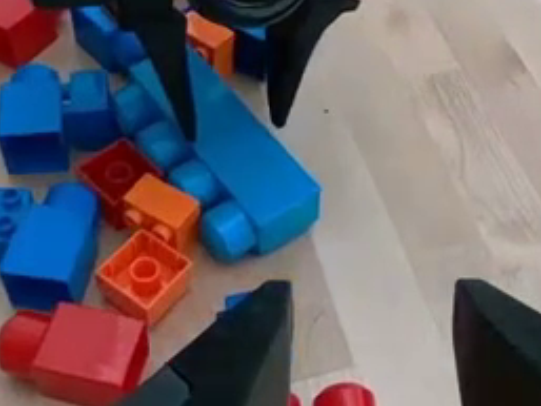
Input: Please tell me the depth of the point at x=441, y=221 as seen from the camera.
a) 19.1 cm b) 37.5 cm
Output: b) 37.5 cm
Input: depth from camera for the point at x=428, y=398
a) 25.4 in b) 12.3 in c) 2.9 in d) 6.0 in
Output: b) 12.3 in
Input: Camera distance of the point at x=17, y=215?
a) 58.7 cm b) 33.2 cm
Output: b) 33.2 cm
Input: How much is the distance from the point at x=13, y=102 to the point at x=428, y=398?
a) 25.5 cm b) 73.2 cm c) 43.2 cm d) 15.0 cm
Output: a) 25.5 cm
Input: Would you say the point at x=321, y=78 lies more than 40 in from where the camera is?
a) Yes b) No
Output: b) No
